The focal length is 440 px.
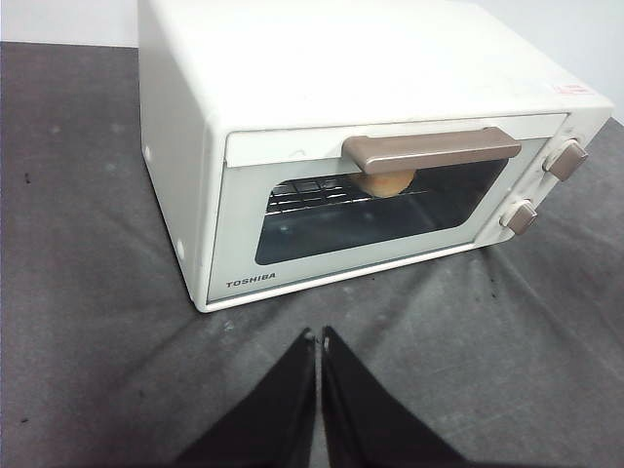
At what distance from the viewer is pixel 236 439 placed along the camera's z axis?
0.07m

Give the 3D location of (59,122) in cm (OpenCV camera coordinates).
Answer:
(-29.1, -12.6, 49.9)

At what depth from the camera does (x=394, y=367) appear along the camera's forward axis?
0.39 m

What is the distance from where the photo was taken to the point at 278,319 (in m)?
0.39

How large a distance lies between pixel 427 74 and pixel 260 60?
0.414 ft

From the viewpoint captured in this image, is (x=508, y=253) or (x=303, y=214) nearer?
(x=303, y=214)

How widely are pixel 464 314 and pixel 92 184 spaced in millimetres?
399

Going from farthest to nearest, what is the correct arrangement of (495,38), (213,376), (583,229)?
(583,229), (495,38), (213,376)

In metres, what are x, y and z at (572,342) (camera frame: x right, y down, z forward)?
(0.264, 0.113, 0.465)

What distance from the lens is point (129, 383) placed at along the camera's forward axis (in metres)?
0.33

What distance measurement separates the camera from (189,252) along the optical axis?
1.077ft

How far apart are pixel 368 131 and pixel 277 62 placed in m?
0.07

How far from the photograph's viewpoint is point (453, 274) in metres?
0.49

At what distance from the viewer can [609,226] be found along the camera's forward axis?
0.64 metres

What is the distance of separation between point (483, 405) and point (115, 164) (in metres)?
0.43

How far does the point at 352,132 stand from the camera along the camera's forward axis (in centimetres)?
27.2

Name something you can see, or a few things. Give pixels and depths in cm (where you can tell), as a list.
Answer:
- bread (382, 181)
- handle (432, 150): 28.4 cm
